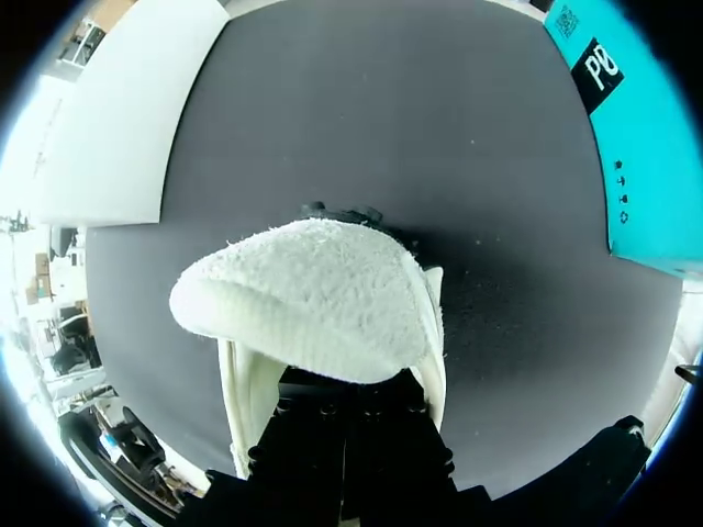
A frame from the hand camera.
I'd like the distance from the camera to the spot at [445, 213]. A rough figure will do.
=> It's 13cm away.
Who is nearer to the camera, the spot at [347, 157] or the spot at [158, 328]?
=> That would be the spot at [347, 157].
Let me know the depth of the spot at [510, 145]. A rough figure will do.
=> Roughly 12cm from the viewpoint.
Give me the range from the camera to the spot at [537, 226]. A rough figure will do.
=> It's about 12cm away.
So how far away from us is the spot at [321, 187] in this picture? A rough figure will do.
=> 14cm from the camera.
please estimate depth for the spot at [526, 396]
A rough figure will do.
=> It's 12cm away.
